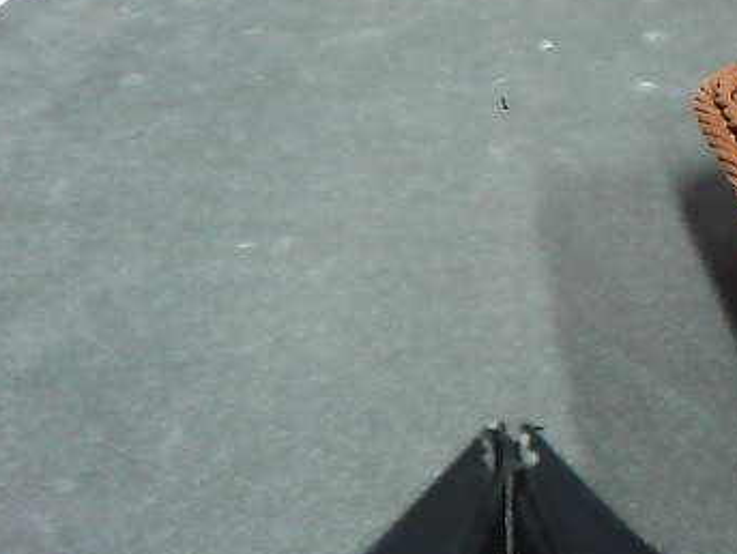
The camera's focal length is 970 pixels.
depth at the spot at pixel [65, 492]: 30 centimetres
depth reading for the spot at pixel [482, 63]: 54 centimetres
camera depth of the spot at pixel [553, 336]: 33 centimetres
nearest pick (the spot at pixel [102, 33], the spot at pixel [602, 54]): the spot at pixel [602, 54]
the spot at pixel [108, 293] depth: 39 centimetres
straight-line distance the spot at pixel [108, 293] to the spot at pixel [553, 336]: 17 centimetres
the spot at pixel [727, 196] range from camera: 39 centimetres
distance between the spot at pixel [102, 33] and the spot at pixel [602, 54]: 32 centimetres
